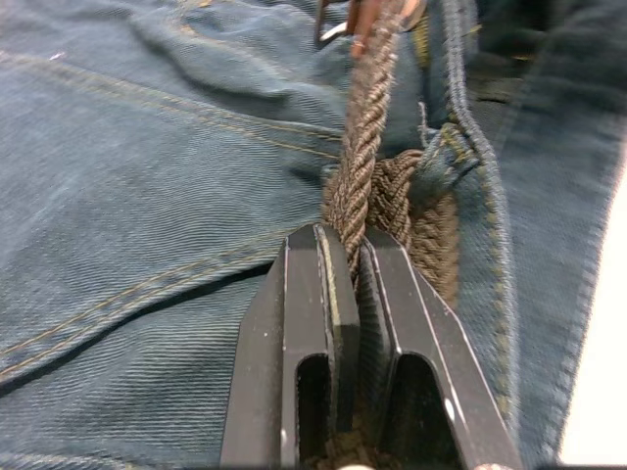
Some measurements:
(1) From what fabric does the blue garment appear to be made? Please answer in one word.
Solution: Denim
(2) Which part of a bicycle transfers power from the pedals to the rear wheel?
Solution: The chain
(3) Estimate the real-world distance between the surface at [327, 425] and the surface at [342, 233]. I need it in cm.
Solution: 3.5 centimeters
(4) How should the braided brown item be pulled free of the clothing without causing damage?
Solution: It should be gripped firmly and drawn out slowly, with a pause if it catches on the fabric.
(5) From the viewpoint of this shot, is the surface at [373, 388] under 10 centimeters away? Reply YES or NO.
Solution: YES
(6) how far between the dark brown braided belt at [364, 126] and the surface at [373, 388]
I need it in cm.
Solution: 5.3 centimeters
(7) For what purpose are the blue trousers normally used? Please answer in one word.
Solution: Wearing
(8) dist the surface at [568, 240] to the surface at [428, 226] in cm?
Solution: 6.0 centimeters
